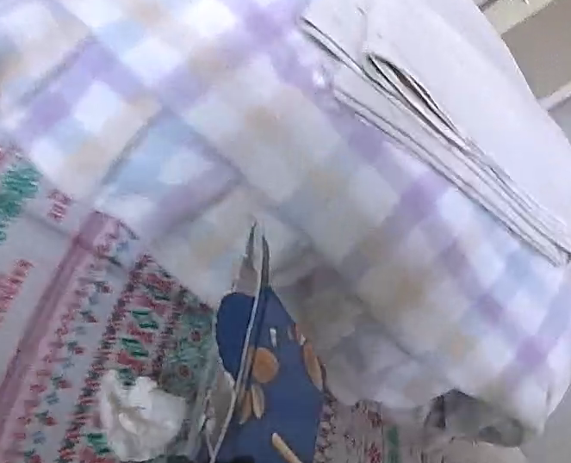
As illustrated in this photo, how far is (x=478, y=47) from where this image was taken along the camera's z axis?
32.7 cm

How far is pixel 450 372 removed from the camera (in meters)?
0.28

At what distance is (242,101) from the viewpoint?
0.780ft

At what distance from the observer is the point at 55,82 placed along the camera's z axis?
0.21m

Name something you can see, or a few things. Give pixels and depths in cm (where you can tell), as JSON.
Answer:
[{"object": "tissue", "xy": [141, 416], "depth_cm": 23.0}, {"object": "blue wrapper", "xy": [270, 394]}, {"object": "folded checked blanket", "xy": [163, 58], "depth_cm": 22.5}]

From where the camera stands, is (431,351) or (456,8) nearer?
(431,351)

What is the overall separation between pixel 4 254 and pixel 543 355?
298mm

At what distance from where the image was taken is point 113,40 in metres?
0.22

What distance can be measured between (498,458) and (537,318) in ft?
1.02

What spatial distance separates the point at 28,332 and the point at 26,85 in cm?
11.1

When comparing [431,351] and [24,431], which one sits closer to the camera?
[24,431]

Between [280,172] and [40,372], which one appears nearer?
[40,372]

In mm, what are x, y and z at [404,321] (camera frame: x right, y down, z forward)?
(64, 46, 275)

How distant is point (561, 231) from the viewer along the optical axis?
0.28 meters

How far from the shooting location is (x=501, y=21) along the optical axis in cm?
247.9

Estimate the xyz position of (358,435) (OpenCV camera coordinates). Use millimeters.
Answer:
(54, 139, 348)

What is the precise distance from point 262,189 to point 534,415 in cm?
21.2

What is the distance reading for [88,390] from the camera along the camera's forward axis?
0.22m
